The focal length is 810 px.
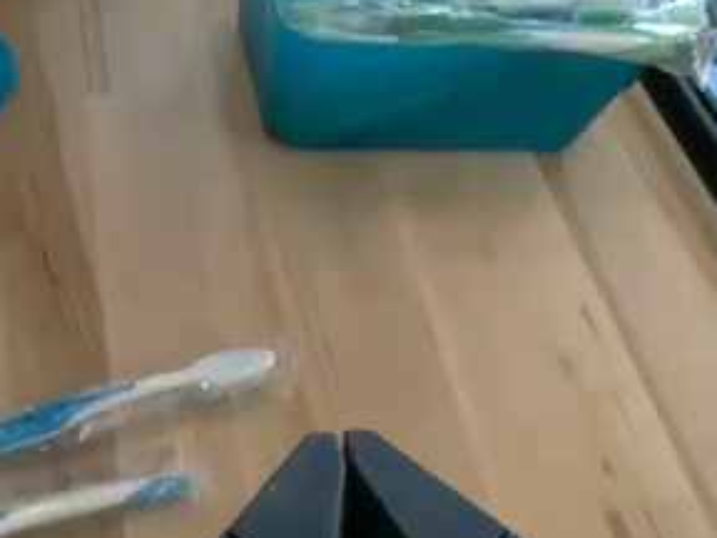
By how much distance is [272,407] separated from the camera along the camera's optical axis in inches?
11.81

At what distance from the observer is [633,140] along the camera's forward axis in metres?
0.460

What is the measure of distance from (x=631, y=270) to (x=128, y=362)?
0.787 feet

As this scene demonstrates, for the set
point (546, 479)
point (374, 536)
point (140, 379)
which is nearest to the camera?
point (374, 536)

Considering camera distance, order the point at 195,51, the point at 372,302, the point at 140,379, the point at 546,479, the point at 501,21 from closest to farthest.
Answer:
the point at 140,379 → the point at 546,479 → the point at 372,302 → the point at 501,21 → the point at 195,51

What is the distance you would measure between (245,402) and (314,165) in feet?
0.433

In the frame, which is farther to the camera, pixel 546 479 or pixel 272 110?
pixel 272 110

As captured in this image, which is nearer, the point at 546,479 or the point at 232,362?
the point at 232,362

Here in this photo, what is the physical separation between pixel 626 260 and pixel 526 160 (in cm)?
7.1

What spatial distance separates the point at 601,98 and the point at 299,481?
14.05 inches

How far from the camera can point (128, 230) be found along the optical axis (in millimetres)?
331

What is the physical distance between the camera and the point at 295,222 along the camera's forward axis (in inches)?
14.10

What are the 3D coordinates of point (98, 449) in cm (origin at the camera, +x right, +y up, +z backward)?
(-9.1, -6.3, -27.0)

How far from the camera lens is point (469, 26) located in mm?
369

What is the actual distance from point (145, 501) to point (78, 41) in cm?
24.1

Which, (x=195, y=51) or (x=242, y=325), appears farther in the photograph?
(x=195, y=51)

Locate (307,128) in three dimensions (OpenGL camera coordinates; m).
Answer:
(-0.025, 0.065, -0.378)

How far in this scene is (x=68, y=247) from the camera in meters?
0.318

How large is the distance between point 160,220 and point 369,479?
270 mm

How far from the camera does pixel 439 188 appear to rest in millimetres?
398

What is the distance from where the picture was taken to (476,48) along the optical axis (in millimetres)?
362

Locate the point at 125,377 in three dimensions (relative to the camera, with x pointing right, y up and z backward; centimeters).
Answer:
(-8.7, -4.0, -29.0)

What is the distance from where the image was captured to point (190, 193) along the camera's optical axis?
13.90 inches
